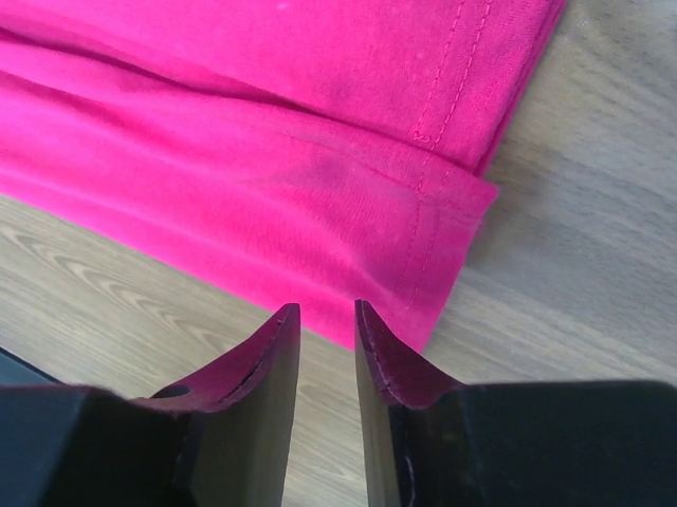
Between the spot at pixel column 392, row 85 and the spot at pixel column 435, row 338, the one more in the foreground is the spot at pixel column 392, row 85.
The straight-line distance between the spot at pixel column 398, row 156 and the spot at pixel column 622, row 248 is 77 millimeters.
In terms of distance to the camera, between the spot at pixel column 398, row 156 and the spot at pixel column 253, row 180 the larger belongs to the spot at pixel column 253, row 180.
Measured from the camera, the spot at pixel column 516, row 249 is 144 millimeters away.
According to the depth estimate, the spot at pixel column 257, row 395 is 78 millimeters from the camera.
